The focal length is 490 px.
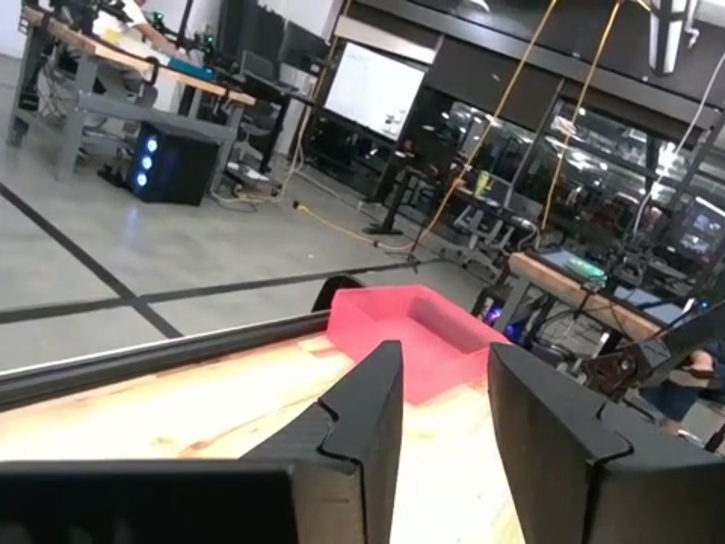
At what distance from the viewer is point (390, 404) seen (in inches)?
3.10

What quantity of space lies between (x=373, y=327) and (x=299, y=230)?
11.156 ft

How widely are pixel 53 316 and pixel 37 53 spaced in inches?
84.62

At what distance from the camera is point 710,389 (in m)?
1.981

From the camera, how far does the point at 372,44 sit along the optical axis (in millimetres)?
4869

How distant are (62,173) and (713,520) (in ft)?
11.644

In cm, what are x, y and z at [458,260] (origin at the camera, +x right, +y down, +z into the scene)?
(96.1, -11.2, 482.7)

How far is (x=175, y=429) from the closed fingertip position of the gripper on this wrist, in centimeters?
38.2

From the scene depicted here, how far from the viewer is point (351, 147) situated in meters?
5.107

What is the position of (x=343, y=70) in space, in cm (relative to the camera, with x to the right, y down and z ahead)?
(-18.1, -202.3, 494.6)

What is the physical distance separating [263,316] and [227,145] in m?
1.651

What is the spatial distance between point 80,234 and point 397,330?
2.245 m

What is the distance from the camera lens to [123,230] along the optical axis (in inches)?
107.89

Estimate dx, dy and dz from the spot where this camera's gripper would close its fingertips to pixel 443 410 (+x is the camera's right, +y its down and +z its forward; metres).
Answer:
(0.087, 0.159, 0.517)

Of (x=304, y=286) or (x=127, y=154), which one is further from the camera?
(x=127, y=154)

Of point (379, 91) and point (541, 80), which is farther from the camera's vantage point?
point (379, 91)

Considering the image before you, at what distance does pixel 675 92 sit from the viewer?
364.0 centimetres

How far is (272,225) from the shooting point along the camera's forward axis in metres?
3.783

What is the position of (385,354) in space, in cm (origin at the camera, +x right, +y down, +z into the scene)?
(0.5, 1.6, 9.7)

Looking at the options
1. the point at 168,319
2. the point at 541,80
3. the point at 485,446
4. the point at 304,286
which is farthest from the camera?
the point at 541,80

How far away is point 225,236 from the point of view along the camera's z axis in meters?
3.233

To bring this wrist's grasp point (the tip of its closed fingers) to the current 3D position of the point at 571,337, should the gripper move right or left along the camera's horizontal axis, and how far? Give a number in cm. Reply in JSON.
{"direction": "right", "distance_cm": 128.8}

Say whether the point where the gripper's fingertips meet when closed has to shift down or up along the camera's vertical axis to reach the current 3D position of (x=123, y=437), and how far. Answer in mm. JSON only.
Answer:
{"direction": "down", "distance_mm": 111}

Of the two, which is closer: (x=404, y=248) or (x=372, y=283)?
(x=372, y=283)

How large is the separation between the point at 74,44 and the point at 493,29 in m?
3.249

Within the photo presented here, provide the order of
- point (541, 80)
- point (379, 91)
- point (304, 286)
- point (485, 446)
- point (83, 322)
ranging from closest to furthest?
point (485, 446)
point (83, 322)
point (304, 286)
point (541, 80)
point (379, 91)

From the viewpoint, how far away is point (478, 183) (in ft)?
13.456
